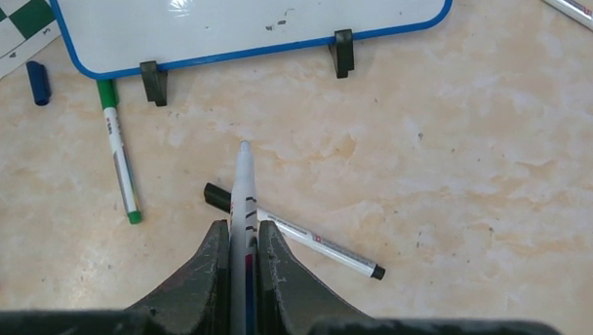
The point at x=534, y=49 lies at roughly 356 mm from the camera.
A straight line from the point at x=208, y=300 to the white-barrelled marker @ x=242, y=191 would be 84 mm long.
Of the point at x=208, y=300 and the white-barrelled marker @ x=242, y=191, the camera is farther from the white-barrelled marker @ x=242, y=191.
From the viewpoint of this photo, the point at x=375, y=208 is 315 mm away.
